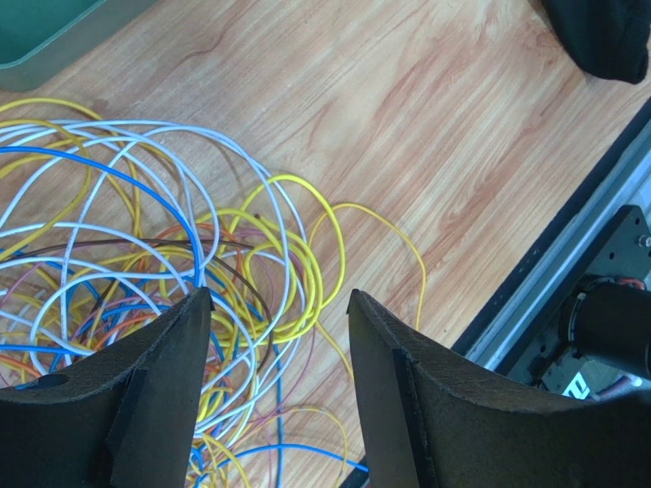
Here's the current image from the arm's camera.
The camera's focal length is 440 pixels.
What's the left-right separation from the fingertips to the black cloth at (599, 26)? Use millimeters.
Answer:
Right 218 millimeters.
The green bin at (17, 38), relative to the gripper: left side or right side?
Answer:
Left.
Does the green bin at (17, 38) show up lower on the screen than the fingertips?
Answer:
No.
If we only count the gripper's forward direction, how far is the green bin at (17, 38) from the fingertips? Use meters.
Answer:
Approximately 0.096 meters.
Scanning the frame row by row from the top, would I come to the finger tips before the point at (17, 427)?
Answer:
Yes.
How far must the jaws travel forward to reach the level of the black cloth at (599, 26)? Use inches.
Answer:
Approximately 9.1 inches.
